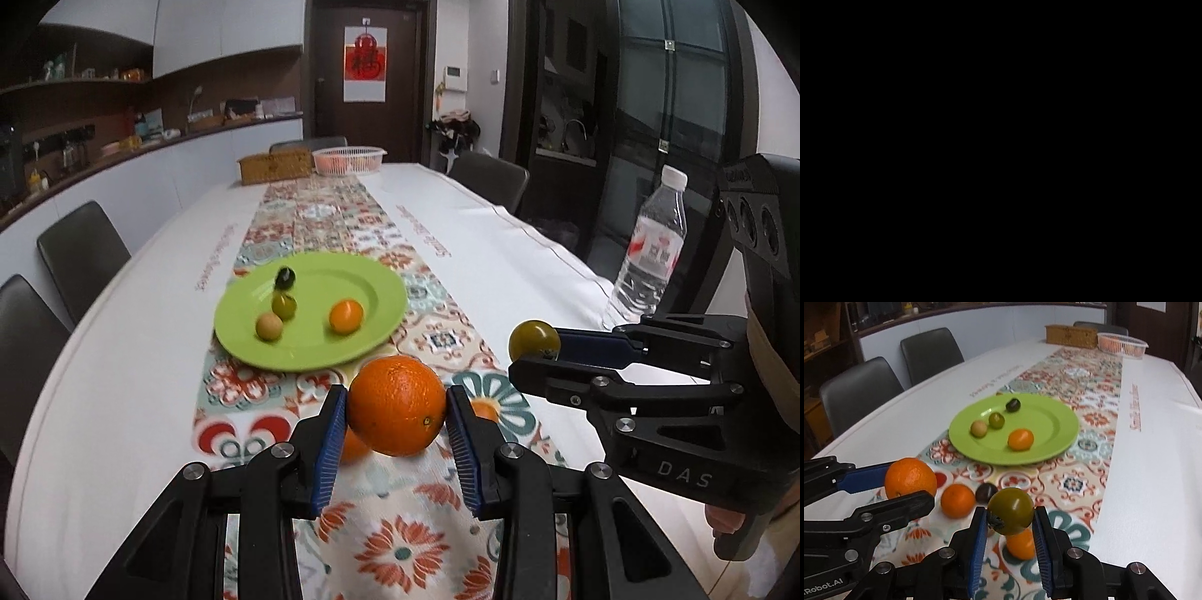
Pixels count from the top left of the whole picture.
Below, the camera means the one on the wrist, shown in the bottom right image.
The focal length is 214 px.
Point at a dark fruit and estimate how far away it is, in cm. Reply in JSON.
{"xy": [984, 492], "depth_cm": 24.3}
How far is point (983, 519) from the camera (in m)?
0.105
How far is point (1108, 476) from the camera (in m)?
0.274
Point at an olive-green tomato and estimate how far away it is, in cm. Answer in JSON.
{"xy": [1011, 511], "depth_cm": 10.9}
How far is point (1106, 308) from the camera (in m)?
1.512
